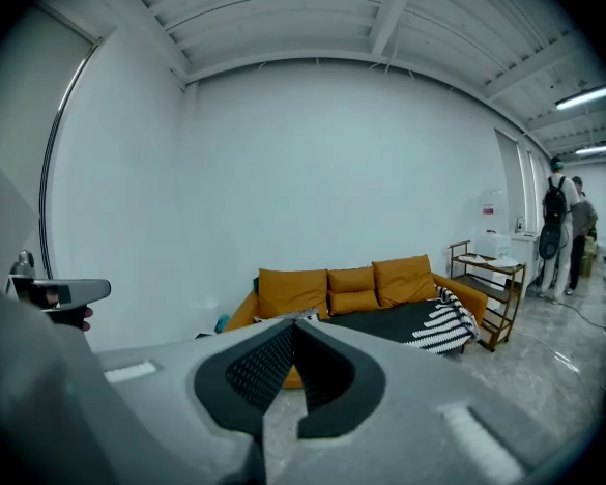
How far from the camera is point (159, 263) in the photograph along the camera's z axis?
2.980 feet

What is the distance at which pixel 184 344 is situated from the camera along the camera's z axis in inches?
2.30

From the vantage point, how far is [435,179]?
1187mm

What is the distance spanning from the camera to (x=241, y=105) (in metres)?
1.111

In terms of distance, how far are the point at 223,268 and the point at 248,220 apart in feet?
1.560

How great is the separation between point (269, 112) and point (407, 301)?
191.5 cm

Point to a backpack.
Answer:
[557,222]

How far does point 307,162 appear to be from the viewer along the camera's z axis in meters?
1.180

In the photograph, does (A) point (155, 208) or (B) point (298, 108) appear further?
(B) point (298, 108)

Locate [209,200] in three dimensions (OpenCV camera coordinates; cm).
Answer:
(-78.8, -35.8, 119.3)

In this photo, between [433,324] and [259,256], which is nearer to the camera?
[433,324]

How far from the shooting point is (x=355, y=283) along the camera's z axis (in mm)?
1102

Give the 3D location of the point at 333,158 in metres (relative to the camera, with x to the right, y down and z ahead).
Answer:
(0.245, -0.682, 1.178)

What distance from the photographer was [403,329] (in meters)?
0.801

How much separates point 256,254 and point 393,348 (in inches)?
49.47

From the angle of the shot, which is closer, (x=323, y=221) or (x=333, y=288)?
(x=333, y=288)

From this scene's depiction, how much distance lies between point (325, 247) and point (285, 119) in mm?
1136

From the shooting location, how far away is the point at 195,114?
1094 millimetres
